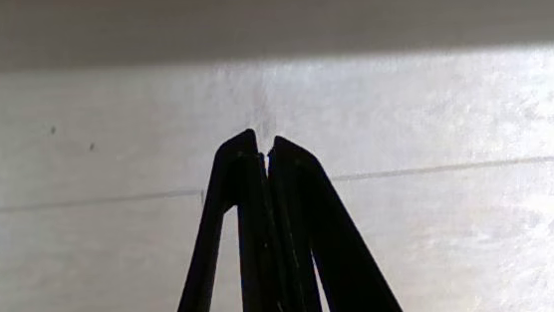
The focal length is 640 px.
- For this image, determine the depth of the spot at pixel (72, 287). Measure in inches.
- That's 23.7 in.
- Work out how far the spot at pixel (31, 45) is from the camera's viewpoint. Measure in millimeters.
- The depth is 586 mm.
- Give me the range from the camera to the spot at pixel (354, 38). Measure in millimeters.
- It's 674 mm away.
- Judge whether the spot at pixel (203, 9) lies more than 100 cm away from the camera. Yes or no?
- no
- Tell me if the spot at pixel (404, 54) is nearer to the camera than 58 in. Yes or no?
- yes
